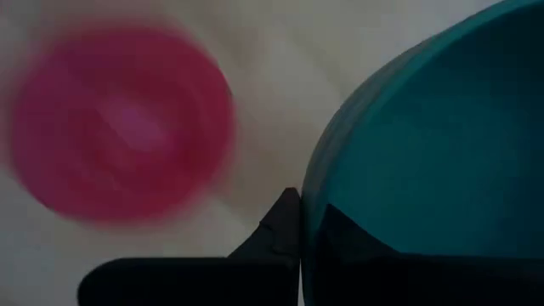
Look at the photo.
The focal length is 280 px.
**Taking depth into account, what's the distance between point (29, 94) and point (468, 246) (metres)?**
~0.280 metres.

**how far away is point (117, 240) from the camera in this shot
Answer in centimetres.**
~20.3 centimetres.

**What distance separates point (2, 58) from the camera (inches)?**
~7.2 inches.

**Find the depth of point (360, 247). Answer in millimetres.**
~62 millimetres.

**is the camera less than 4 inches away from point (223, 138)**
No.

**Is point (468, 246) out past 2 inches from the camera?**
Yes.

